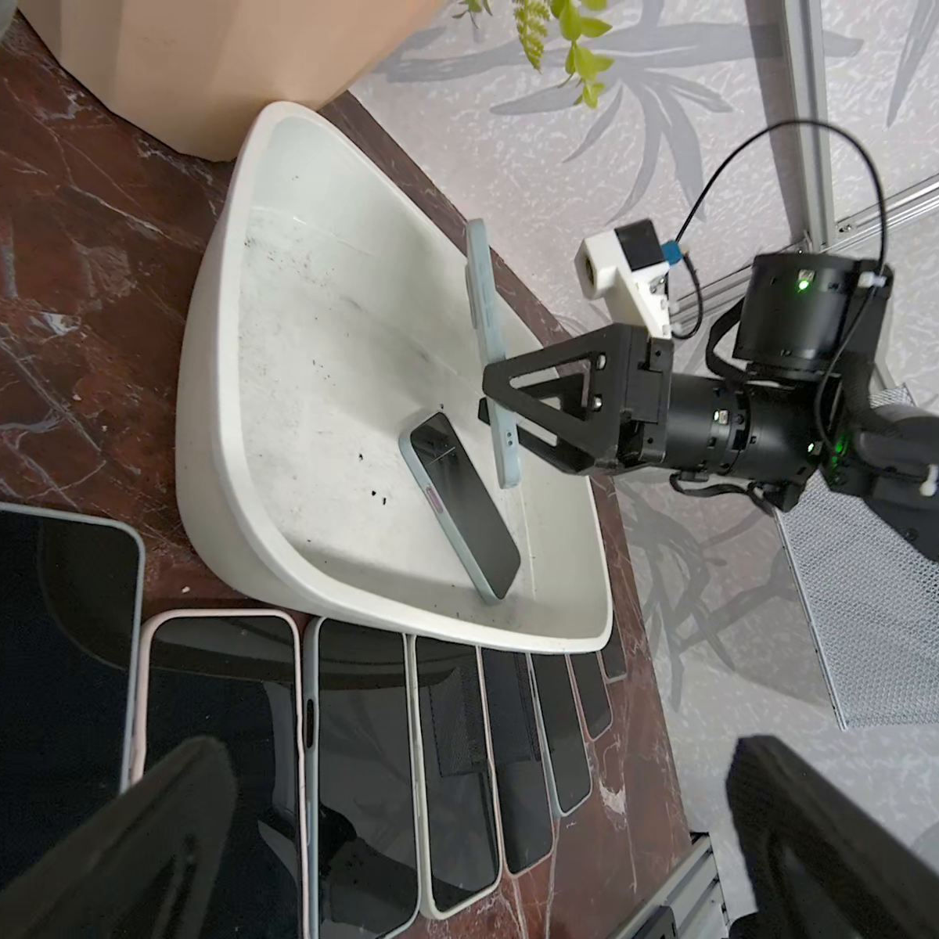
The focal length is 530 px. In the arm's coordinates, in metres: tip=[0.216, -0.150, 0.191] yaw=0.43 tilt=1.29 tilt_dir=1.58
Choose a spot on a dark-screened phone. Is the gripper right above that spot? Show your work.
Dark-screened phone: pixel (487, 300)
Going straight down, the gripper lands at: (58, 803)
Error right in the image ≈ 0.079 m
Error up in the image ≈ 0.231 m
Image right, in the arm's axes = (cos(yaw), sin(yaw)) = (cos(0.43), sin(0.43)) = (0.909, 0.417)
Image up, in the arm's axes = (-sin(yaw), cos(yaw)) = (-0.417, 0.909)
Move = error right * image right + error up * image up = 0.079 * (0.909, 0.417) + 0.231 * (-0.417, 0.909) = (-0.025, 0.243) m
Goal = tip + move = (0.216, -0.150) + (-0.025, 0.243) = (0.191, 0.093) m
Distance to move = sqrt((-0.025)^2 + 0.243^2) = 0.244 m
Lined up (within 0.02 m)? 0.244 >= 0.02, so no
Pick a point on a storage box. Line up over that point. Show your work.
Storage box: pixel (217, 455)
Going straight down, the gripper lands at: (58, 803)
Error right in the image ≈ -0.018 m (measured in the arm's xy plane; from this camera angle, the point appears right of the landing spot)
Error up in the image ≈ 0.095 m
Image right, in the arm's axes = (cos(yaw), sin(yaw)) = (cos(0.43), sin(0.43)) = (0.909, 0.417)
Image up, in the arm's axes = (-sin(yaw), cos(yaw)) = (-0.417, 0.909)
Move = error right * image right + error up * image up = -0.018 * (0.909, 0.417) + 0.095 * (-0.417, 0.909) = (-0.056, 0.079) m
Goal = tip + move = (0.216, -0.150) + (-0.056, 0.079) = (0.160, -0.071) m
Distance to move = sqrt((-0.056)^2 + 0.079^2) = 0.097 m
Lined up to begin with (within 0.02 m)? 0.097 >= 0.02, so no
